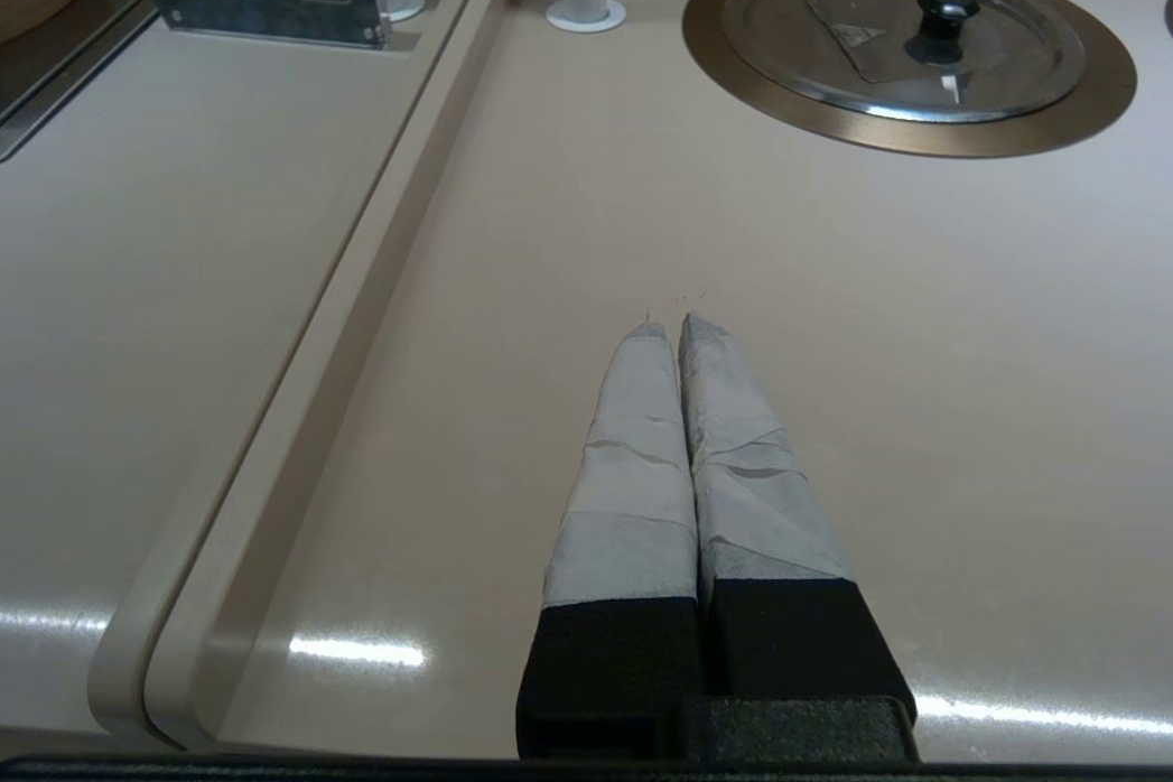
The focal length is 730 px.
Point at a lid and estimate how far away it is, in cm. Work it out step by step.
Position in the image: (939, 49)
Opposite edges: (734, 49), (1083, 49)
Span in pixels = 1083 - 734 = 349 px
Actual span ≈ 23.1 cm
Depth = focal length · actual span / span in pixels = 730 · 23.1 / 349 = 48.3 cm
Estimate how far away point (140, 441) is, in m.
0.276
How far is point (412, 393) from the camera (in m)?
0.292
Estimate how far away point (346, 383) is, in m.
0.282
